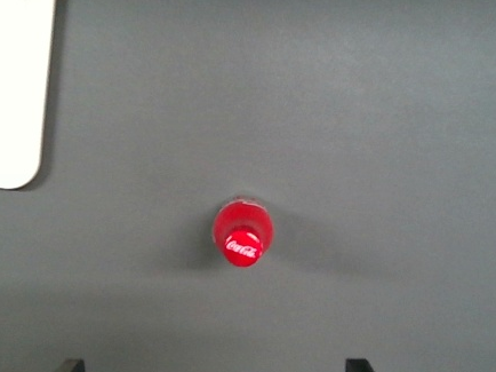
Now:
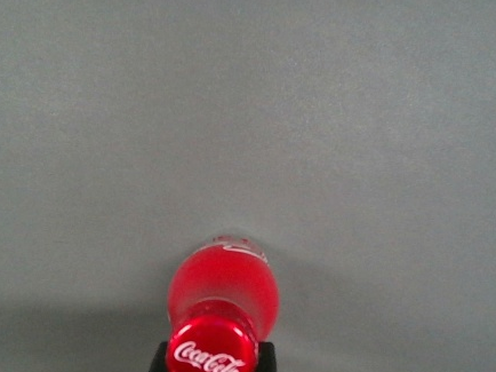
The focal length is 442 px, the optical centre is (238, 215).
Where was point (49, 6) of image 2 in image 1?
[121, 45]
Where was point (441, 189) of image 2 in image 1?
[380, 163]
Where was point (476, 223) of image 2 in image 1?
[402, 186]
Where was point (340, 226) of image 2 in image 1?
[314, 188]
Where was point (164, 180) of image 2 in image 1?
[199, 160]
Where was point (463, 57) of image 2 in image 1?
[395, 76]
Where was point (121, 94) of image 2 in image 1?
[170, 104]
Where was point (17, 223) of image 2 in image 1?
[104, 190]
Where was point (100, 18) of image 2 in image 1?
[155, 53]
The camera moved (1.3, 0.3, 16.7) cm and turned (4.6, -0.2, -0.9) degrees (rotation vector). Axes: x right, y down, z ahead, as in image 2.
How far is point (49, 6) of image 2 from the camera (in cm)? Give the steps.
Match in image 1: (121, 45)
Lens distortion: small
With the camera's turn undone = (121, 45) rotated by (-4.6, 0.2, 0.9) degrees = (128, 83)
Disparity in x = 128 - 49 = 79 px
Pixels from centre = 128 - 238 = -110 px
Depth = (focal length · move right - pixels from centre · move ahead) / disparity = (442 · 1.3 - (-110) · 16.7) / 79 = (574.6 - (-1837)) / 79 = 2411.6 / 79 = 30.5 cm
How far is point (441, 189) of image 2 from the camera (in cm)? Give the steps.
Match in image 1: (380, 163)
Lens distortion: small
With the camera's turn undone = (380, 163) rotated by (-4.6, 0.2, 0.9) degrees = (381, 201)
Disparity in x = 381 - 441 = -60 px
Pixels from centre = 381 - 238 = 143 px
Depth = (focal length · move right - pixels from centre · move ahead) / disparity = (442 · 1.3 - 143 · 16.7) / (-60) = (574.6 - 2388.1) / (-60) = -1813.5 / (-60) = 30.2 cm
